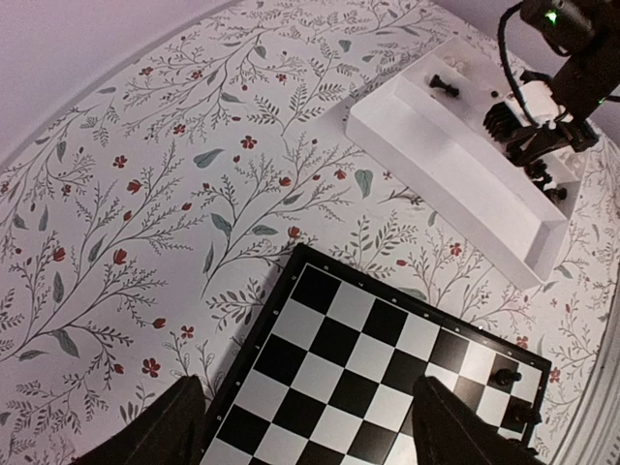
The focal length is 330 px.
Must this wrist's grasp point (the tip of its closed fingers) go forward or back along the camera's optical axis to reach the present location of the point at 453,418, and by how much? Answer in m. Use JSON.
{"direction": "back", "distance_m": 0.028}

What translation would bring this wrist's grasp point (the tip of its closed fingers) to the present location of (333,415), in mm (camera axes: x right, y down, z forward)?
(20, 91, 130)

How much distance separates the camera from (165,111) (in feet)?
1.114

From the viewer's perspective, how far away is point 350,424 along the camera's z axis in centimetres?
22.1

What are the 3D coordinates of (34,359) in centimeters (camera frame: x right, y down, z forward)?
(-26.0, 12.6, 22.3)

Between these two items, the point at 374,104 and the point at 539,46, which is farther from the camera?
the point at 539,46

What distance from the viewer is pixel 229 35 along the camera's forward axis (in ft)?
1.319

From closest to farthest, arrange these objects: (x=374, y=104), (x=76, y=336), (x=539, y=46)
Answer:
(x=76, y=336), (x=374, y=104), (x=539, y=46)

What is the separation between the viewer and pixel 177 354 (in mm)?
246

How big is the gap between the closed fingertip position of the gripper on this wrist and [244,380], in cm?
15.7

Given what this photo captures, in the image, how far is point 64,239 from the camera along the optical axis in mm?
272

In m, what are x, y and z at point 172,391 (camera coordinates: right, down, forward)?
(-0.037, 0.045, 0.079)

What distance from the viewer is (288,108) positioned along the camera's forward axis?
1.159 ft

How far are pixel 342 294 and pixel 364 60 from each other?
314 mm

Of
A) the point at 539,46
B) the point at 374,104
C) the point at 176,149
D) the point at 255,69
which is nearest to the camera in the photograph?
the point at 176,149

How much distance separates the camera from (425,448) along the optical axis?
7.9cm

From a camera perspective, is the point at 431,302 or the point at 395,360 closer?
the point at 395,360

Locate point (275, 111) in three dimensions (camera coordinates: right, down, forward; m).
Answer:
(-0.035, -0.129, 0.350)

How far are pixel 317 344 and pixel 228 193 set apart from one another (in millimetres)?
160

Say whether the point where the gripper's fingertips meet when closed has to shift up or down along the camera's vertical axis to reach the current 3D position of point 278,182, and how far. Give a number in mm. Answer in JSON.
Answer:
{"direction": "up", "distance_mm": 95}

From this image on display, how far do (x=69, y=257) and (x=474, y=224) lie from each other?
39.4cm

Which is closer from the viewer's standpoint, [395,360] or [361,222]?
[395,360]

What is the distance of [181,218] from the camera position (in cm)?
29.3

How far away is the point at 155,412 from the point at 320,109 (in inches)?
13.52

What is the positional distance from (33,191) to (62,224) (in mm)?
73

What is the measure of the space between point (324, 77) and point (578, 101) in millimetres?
293

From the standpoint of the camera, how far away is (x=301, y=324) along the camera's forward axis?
0.820ft
